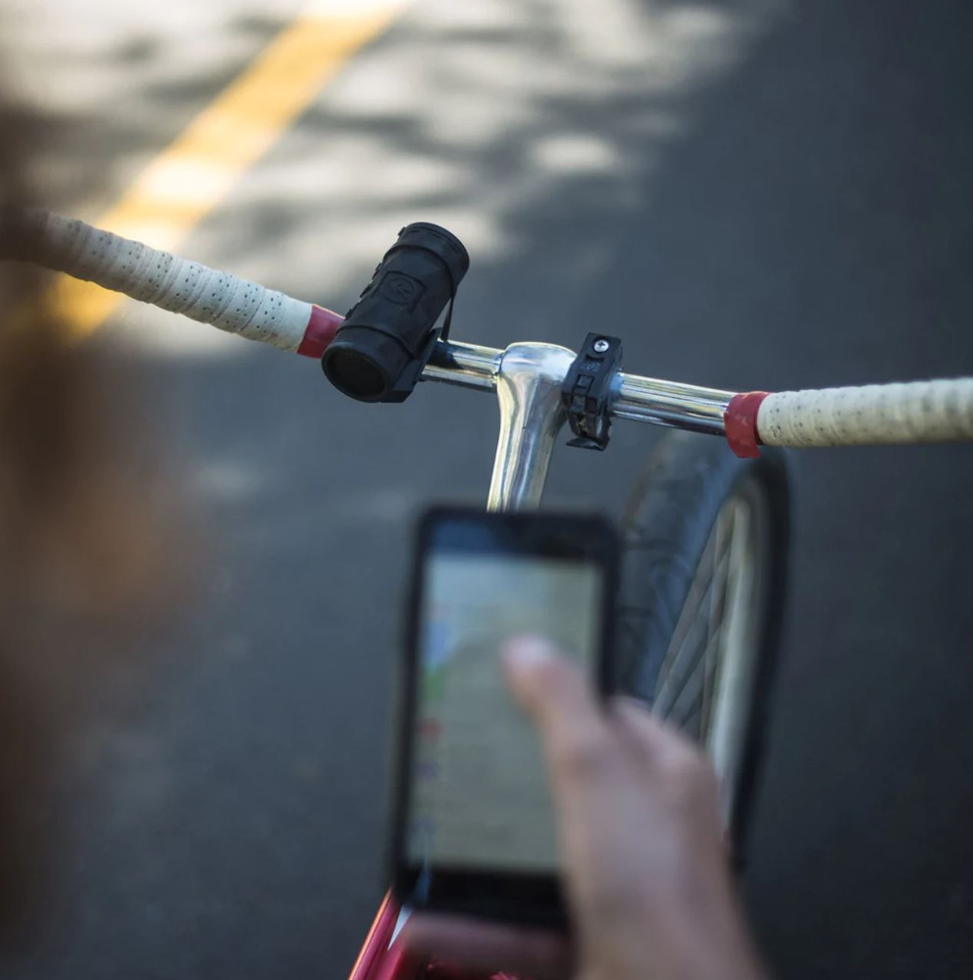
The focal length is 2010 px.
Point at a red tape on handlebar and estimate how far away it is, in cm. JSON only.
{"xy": [743, 423], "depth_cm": 100.4}
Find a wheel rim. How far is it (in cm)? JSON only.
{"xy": [721, 638], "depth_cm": 147.6}
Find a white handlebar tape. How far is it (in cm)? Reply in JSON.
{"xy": [173, 283], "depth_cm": 102.6}
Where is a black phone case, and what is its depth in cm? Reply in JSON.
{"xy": [480, 880], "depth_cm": 78.9}
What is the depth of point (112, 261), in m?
1.008
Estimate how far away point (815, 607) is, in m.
1.784
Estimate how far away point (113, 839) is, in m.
1.627
